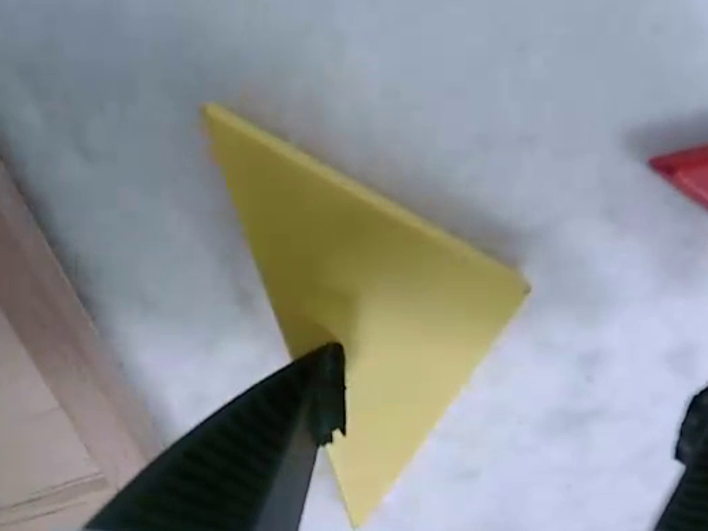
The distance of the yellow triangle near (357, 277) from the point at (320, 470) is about 0.049 metres.
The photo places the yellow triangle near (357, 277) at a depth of 0.117 metres.
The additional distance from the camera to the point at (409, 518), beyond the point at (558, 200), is 0.027 metres.
